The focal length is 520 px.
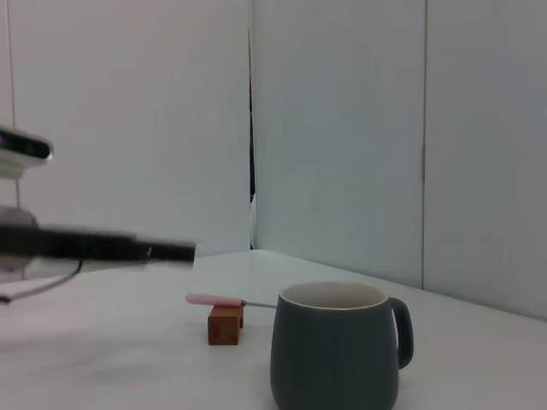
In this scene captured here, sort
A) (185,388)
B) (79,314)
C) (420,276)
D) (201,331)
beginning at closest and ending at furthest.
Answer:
(185,388), (201,331), (79,314), (420,276)

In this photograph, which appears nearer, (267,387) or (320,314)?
(320,314)

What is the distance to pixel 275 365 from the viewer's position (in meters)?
0.35

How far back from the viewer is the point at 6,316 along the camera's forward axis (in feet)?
1.98

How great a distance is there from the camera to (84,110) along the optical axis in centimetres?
82.6

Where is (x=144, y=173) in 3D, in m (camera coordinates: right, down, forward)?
(-0.232, -0.056, 0.890)

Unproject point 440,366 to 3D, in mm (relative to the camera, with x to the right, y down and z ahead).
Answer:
(142, 141, 461)

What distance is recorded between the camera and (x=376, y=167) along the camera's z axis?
2.503 ft

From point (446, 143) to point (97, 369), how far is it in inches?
18.91

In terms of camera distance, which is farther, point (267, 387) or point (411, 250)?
point (411, 250)

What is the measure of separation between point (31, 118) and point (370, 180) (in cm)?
51.8

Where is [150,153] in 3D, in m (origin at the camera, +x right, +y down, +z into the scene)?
(-0.221, -0.091, 0.894)

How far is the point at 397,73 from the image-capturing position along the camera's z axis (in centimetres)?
71.8

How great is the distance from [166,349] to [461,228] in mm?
389

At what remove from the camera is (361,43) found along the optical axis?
0.77 metres

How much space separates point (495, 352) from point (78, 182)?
2.127 ft

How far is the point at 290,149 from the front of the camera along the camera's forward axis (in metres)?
0.92

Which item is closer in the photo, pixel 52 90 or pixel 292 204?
pixel 52 90

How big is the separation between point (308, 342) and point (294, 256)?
618mm

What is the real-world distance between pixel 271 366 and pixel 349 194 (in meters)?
0.49

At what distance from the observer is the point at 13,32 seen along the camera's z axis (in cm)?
76.2

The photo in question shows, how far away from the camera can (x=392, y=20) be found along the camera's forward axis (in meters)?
0.72

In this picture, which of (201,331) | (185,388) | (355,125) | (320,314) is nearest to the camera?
(320,314)
